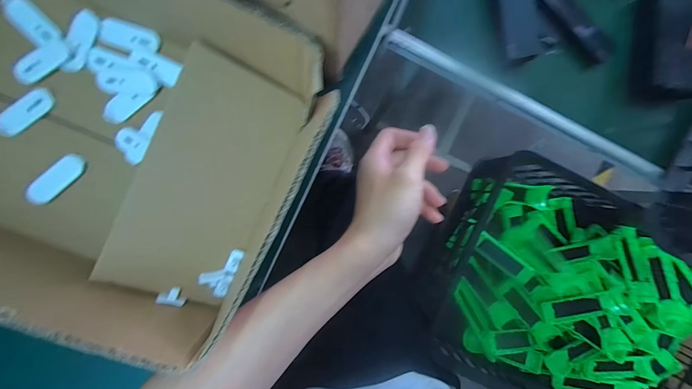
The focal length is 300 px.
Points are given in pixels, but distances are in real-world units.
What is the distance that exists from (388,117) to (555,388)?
2.719ft

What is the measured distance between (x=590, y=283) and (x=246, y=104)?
0.744 metres

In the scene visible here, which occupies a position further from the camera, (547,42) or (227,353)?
(547,42)

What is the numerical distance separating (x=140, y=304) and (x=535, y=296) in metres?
0.695

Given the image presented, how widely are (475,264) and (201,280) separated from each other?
0.571 meters

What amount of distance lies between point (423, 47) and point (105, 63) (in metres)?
0.287

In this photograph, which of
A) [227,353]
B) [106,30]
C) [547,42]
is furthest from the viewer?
[547,42]

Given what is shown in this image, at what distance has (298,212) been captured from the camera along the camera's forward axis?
28.8cm

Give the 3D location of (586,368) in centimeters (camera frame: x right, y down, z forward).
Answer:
(51.3, 37.2, 64.6)

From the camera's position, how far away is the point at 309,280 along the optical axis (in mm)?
242

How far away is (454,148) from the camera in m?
1.145

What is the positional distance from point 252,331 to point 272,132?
258 mm

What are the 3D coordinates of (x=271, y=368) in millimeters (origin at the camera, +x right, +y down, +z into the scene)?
(-62, 145, 252)

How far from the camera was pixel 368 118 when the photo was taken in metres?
0.964

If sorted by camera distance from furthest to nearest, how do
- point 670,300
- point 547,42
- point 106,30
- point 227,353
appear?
point 670,300, point 547,42, point 106,30, point 227,353

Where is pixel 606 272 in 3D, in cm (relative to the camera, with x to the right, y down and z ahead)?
(55.5, 16.6, 64.3)

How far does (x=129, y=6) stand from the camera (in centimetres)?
24.9

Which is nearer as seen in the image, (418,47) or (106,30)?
(106,30)

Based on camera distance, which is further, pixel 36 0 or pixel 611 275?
pixel 611 275

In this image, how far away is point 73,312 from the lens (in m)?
0.209

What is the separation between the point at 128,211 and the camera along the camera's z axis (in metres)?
0.234

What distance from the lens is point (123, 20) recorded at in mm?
248

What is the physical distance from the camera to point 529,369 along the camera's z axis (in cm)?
64.8
